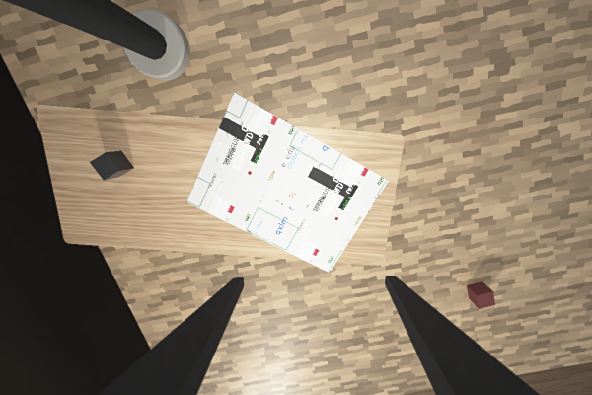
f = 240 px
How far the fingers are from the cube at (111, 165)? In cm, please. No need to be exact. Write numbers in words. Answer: Forty-one centimetres
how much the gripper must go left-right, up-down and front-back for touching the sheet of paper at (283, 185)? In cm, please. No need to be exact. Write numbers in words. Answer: Left by five centimetres, then up by zero centimetres, then forward by twenty-nine centimetres
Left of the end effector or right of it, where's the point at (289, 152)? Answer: Left
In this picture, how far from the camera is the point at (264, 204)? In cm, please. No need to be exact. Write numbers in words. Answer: Forty-three centimetres
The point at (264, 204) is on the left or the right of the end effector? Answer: Left
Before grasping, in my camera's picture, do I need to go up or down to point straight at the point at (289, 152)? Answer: Up
